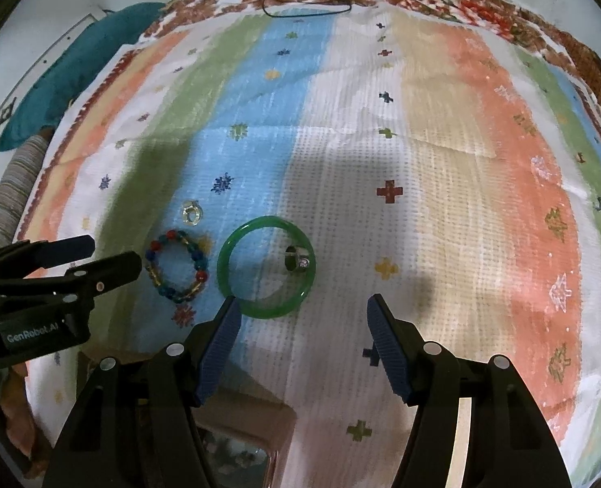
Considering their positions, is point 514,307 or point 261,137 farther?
point 261,137

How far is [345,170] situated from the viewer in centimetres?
19.0

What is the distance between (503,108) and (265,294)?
1.125 feet

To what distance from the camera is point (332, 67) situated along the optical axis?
24.7 centimetres

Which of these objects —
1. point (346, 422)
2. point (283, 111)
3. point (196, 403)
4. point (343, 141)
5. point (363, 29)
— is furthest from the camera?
point (363, 29)

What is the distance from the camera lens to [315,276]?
168mm

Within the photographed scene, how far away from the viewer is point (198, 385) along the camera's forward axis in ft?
0.212

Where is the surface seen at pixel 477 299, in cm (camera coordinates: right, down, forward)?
(12.8, 4.1, 14.4)

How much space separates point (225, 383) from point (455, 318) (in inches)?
6.64

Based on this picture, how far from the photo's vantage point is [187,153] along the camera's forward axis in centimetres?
23.0

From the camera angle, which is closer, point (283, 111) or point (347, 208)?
point (347, 208)

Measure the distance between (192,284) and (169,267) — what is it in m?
0.030

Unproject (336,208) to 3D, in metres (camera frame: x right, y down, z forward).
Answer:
(0.026, -0.026, 0.181)

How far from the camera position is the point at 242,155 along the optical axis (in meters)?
0.215

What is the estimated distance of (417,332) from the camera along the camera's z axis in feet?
0.280

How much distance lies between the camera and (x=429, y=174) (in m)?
0.178

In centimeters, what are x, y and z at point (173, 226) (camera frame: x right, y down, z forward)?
(-11.3, -1.6, 20.2)

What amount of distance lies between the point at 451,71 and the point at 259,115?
261mm

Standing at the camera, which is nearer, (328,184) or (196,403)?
(196,403)

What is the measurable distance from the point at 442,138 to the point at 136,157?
0.335 metres

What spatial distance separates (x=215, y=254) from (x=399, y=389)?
0.160 m

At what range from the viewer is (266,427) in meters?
0.100

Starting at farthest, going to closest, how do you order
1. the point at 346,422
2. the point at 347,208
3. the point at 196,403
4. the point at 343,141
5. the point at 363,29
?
the point at 363,29
the point at 343,141
the point at 347,208
the point at 346,422
the point at 196,403
